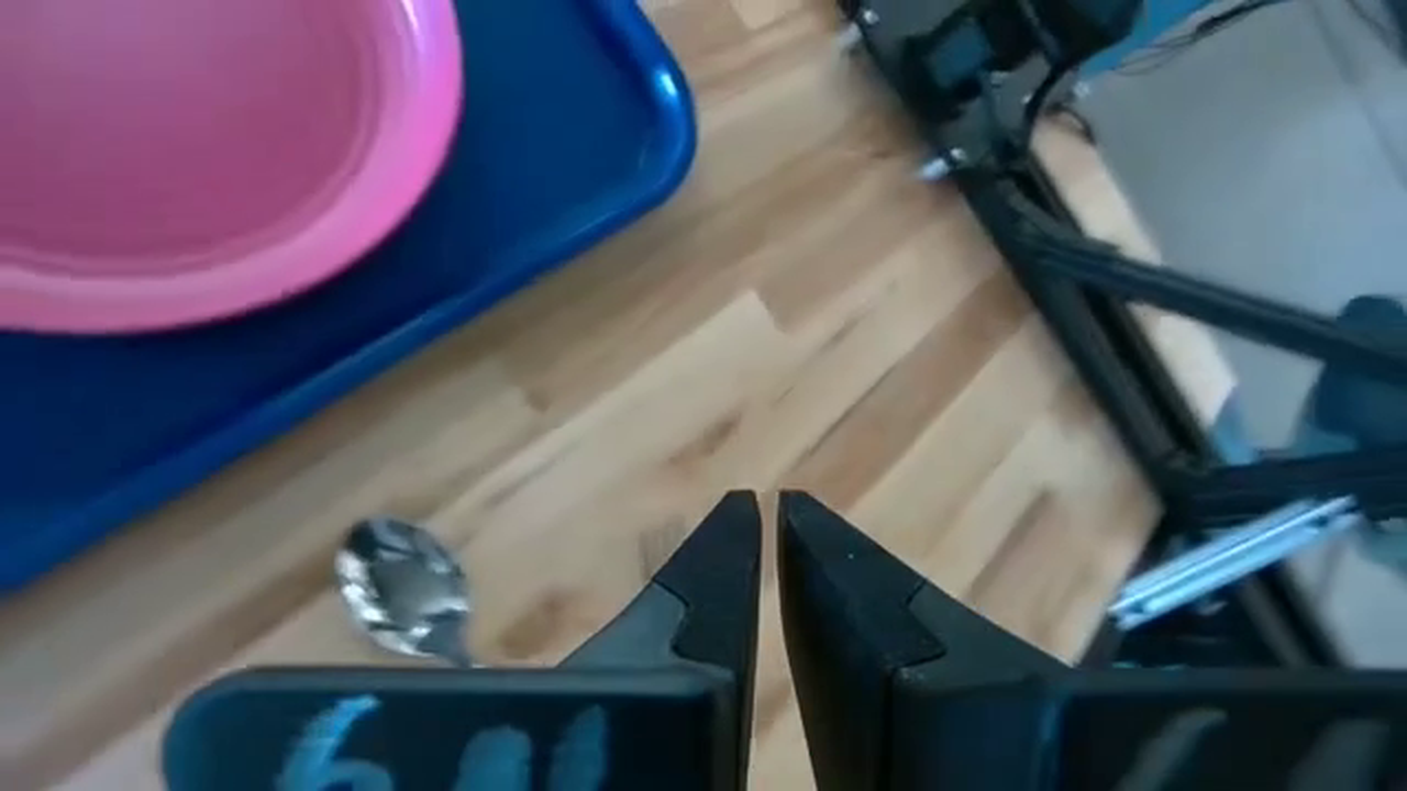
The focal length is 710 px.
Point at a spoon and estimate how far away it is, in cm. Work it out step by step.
Position in the image: (403, 585)
Endpoints: (334, 571), (469, 603)
Span in the image = sqrt((469 - 334)**2 + (603 - 571)**2) = 139 px
Physical span ~ 5.4 cm
Distance from the camera = focal length * physical span / span in the image = 710 * 5.4 / 139 = 27.6 cm
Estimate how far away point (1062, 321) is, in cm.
51.4
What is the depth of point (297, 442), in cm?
28.2
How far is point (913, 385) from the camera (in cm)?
44.6
